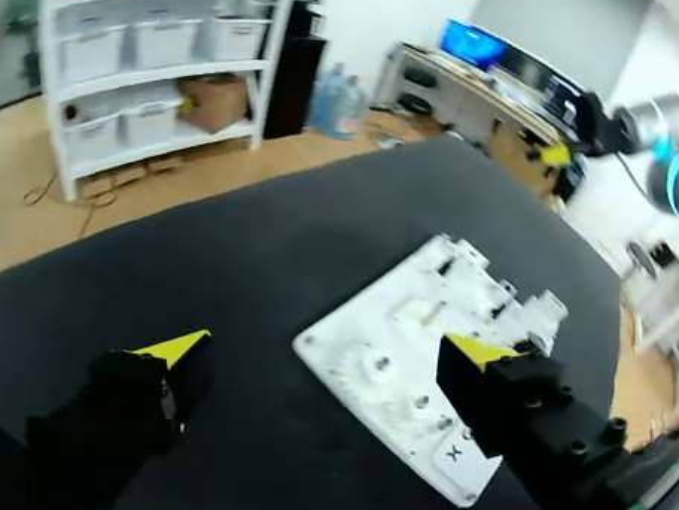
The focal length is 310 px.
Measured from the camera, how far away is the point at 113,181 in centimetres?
119.1

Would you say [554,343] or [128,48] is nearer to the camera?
[554,343]

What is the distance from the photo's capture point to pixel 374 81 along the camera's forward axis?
2551mm

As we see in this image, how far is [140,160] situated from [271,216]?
137.5cm

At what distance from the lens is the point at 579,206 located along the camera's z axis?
2.235 meters

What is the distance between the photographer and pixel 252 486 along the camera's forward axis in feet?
0.636

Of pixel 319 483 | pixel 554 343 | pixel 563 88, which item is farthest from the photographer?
pixel 563 88

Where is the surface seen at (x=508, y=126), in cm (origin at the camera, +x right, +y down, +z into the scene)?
(100.1, -72.2, 152.9)

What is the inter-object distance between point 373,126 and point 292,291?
234.2 cm

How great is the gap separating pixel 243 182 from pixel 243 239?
4.111 ft

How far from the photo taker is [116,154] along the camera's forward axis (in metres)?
1.158

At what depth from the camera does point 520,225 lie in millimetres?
609

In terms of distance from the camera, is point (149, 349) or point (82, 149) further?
point (82, 149)

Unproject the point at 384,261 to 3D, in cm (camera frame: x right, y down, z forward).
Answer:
(5.9, 0.9, 40.9)

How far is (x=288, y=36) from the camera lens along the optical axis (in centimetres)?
139.0

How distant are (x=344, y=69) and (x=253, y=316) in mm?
2510

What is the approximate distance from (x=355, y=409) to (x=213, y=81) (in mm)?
1612

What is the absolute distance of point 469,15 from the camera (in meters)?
2.450

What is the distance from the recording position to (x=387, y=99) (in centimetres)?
274.1

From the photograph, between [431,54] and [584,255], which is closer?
[584,255]

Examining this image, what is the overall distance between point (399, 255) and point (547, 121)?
103.92 inches

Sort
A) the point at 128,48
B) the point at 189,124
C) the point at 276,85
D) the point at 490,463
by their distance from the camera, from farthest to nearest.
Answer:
the point at 276,85
the point at 189,124
the point at 128,48
the point at 490,463

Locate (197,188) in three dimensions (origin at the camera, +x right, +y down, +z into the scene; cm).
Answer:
(-68.9, -31.1, 138.5)
